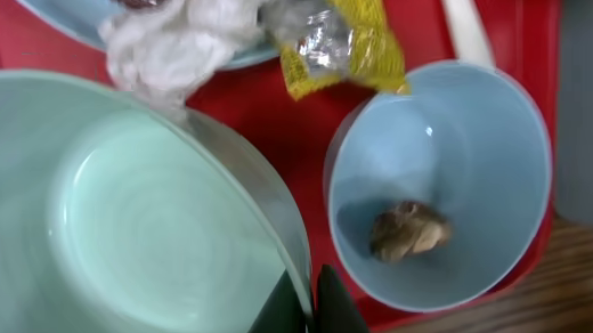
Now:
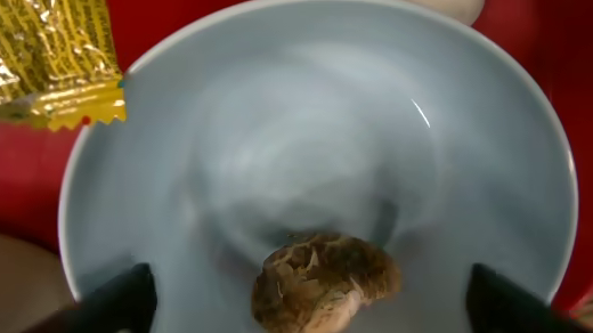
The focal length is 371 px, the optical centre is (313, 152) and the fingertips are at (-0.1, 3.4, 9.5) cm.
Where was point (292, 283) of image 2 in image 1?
[405, 218]
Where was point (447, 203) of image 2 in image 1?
[468, 198]
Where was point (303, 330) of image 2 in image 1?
[416, 242]
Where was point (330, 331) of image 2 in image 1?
[427, 247]
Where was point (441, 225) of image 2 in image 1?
[465, 209]
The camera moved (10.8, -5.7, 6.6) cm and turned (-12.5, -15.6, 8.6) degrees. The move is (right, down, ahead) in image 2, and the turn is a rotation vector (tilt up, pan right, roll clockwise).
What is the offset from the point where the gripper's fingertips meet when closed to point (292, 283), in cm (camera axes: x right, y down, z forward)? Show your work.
Match in image 1: (405, 218)
Lens distortion: small
With the camera's turn undone = (405, 218) rotated by (12.5, 15.6, -8.6) degrees = (525, 115)
Disparity in x = 525 - 292 = 233 px
Pixels from centre = 525 - 313 = 212 px
Depth = (focal length × move right - pixels from centre × move ahead) / disparity = (371 × 10.8 - 212 × 6.6) / 233 = (4006.8 - 1399.2) / 233 = 2607.6 / 233 = 11.2 cm
Right of the camera = (x - centre x) × depth / focal length = (292 - 313) × 11.2 / 371 = -0.6 cm
Down from the camera = (y - centre y) × depth / focal length = (283 - 152) × 11.2 / 371 = 4.0 cm
Offset = (right, down, depth) - fingertips = (-0.6, 4.0, 11.2) - (-0.1, 3.4, 9.5) = (-0.5, 0.6, 1.7) cm
Is that point where the fingertips would close? maybe
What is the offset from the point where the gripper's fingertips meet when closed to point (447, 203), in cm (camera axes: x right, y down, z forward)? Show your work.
Match in image 1: (468, 198)
Lens distortion: small
With the camera's turn undone = (468, 198) rotated by (12.5, 15.6, -8.6) degrees = (606, 81)
Disparity in x = 606 - 447 = 159 px
Pixels from centre = 606 - 313 = 293 px
Depth = (focal length × move right - pixels from centre × move ahead) / disparity = (371 × 10.8 - 293 × 6.6) / 159 = (4006.8 - 1933.8) / 159 = 2073 / 159 = 13.0 cm
Right of the camera = (x - centre x) × depth / focal length = (447 - 313) × 13.0 / 371 = 4.7 cm
Down from the camera = (y - centre y) × depth / focal length = (203 - 152) × 13.0 / 371 = 1.8 cm
Offset = (right, down, depth) - fingertips = (4.7, 1.8, 13.0) - (-0.1, 3.4, 9.5) = (4.8, -1.6, 3.5) cm
Is that point where the fingertips would close? no
